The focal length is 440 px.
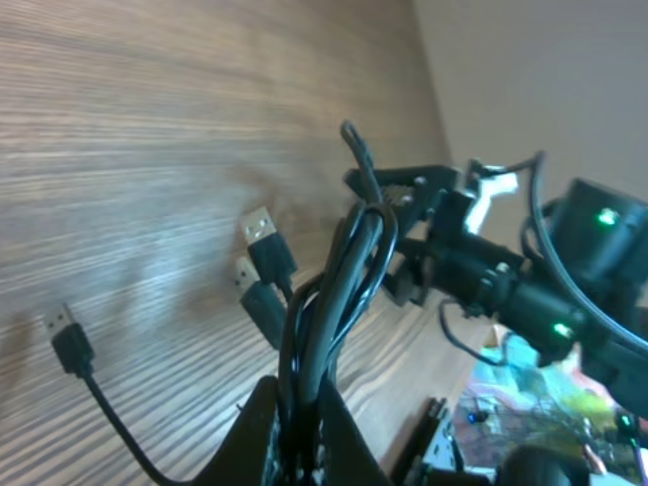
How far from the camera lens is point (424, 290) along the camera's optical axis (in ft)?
1.249

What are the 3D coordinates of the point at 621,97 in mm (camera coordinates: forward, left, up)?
(738, -486, 237)

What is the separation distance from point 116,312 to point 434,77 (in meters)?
0.796

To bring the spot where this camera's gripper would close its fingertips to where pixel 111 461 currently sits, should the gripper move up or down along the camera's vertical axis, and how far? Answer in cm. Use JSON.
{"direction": "down", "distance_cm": 7.3}

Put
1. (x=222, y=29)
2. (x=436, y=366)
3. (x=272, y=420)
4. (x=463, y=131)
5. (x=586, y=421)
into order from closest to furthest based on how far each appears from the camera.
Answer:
(x=272, y=420) → (x=222, y=29) → (x=436, y=366) → (x=463, y=131) → (x=586, y=421)

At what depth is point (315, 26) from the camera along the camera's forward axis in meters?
0.475

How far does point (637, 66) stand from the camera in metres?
0.720

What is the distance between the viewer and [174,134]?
0.279 meters

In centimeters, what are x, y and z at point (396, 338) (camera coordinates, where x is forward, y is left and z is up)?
(51.3, -8.3, -11.0)

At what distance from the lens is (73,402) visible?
0.197 m

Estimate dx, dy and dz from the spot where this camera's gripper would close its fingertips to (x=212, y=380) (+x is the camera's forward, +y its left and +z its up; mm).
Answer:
(176, 64, -52)

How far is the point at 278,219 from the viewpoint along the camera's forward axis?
35.8 centimetres

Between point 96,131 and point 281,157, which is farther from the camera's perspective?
point 281,157

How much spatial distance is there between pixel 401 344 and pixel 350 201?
18.3 centimetres

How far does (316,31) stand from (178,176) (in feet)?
0.939

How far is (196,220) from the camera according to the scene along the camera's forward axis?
0.283m

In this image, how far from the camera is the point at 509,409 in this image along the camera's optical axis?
2.484m

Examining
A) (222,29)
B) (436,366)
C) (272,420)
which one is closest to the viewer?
(272,420)

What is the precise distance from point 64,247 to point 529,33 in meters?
0.831

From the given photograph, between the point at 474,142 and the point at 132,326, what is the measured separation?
0.771 metres

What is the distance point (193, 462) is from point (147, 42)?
0.851ft

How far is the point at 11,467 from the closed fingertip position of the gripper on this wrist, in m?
0.157

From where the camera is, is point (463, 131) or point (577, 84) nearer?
point (577, 84)

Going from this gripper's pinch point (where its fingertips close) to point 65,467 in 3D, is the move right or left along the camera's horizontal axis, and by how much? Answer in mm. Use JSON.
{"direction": "left", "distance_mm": 110}

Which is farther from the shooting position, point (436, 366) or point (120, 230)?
point (436, 366)

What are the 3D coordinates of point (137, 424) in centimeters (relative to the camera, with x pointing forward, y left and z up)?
(22.2, 9.8, -9.5)

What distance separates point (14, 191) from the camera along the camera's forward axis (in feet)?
0.626
